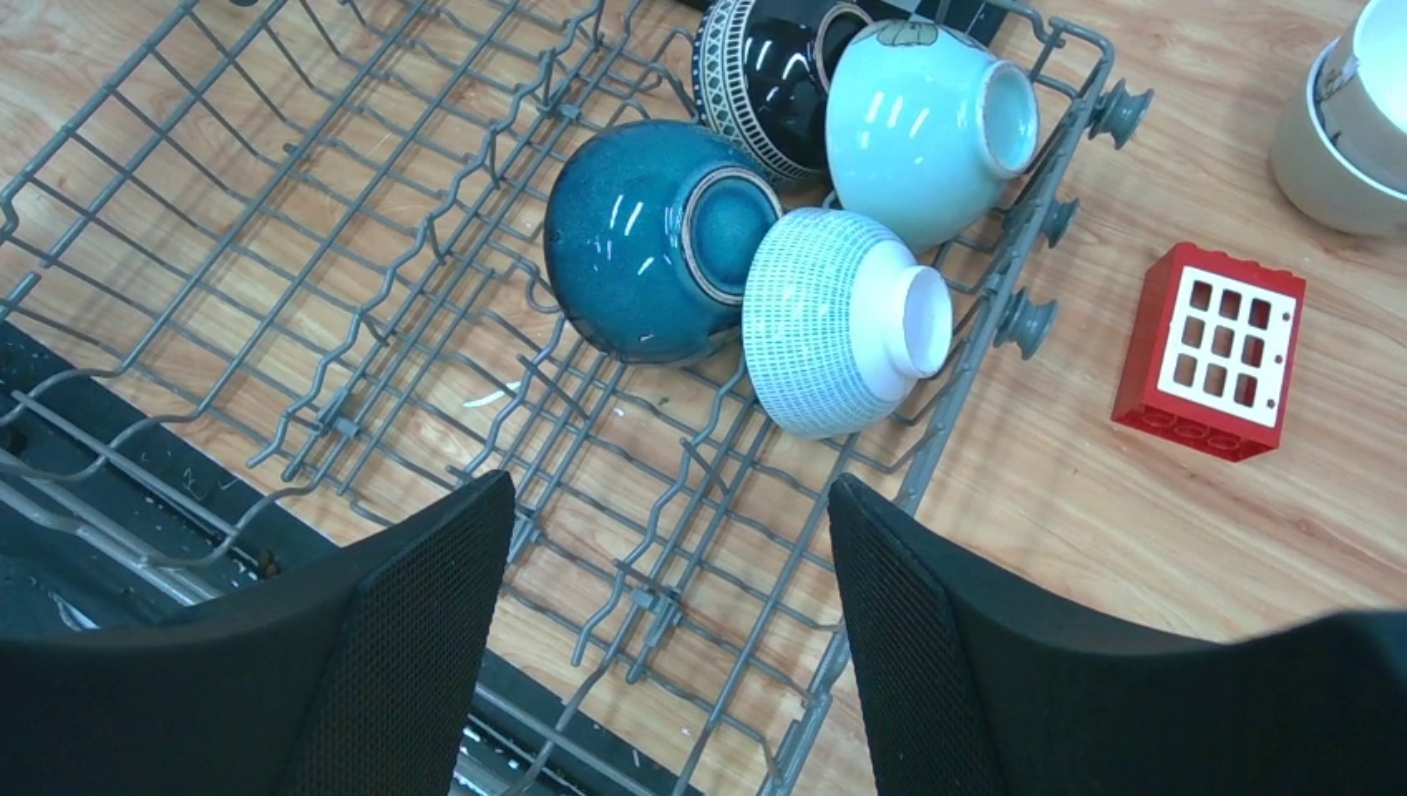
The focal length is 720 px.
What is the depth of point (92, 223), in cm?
45.1
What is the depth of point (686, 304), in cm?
31.1
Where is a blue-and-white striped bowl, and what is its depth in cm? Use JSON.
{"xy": [830, 315], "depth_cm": 30.0}
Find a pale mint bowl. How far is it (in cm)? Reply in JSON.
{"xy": [913, 125], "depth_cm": 32.8}
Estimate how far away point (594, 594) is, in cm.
36.4
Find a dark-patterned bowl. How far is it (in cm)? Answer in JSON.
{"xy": [764, 82], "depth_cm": 34.7}
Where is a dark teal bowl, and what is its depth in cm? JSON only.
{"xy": [639, 232], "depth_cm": 30.3}
